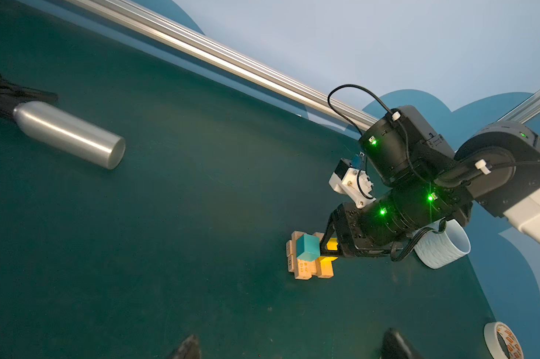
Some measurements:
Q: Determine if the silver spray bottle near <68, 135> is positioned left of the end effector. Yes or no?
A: Yes
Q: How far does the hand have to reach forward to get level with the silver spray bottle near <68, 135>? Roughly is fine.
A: 0.25 m
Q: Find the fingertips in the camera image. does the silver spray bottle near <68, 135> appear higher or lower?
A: Higher
